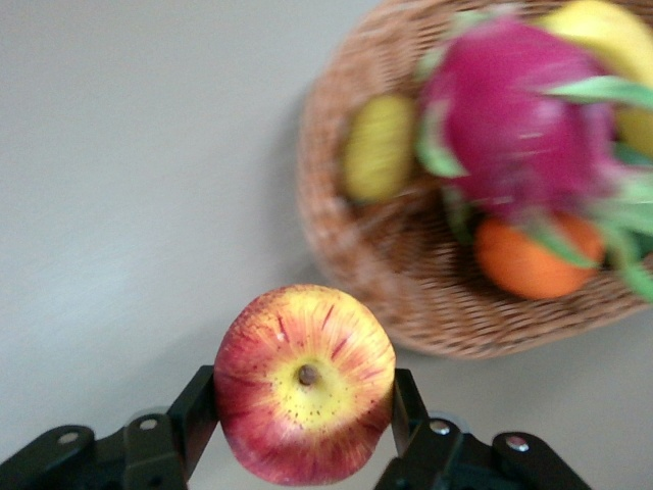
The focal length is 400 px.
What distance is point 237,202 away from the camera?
0.291m

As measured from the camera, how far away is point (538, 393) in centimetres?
34.0

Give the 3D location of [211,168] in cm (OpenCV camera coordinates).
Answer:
(-8.6, -5.8, 28.6)

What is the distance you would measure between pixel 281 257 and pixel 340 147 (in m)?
0.099

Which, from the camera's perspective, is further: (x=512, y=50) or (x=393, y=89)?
(x=393, y=89)

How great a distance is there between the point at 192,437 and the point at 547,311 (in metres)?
0.249

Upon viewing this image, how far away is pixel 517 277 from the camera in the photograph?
10.05 inches

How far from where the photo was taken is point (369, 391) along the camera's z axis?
13.4 centimetres

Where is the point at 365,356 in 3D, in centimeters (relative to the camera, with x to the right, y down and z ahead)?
(1.2, 3.7, 13.5)

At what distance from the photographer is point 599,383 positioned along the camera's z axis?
346mm

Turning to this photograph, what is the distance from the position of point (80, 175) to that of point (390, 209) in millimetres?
219

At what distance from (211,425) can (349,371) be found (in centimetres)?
5.7

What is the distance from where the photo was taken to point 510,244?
0.813ft

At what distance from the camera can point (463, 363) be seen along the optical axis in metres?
0.328

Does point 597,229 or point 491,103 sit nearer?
point 491,103

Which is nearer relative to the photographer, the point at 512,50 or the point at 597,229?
the point at 512,50

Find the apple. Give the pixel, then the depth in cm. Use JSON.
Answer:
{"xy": [304, 383], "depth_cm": 13.6}

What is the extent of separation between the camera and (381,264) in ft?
0.902
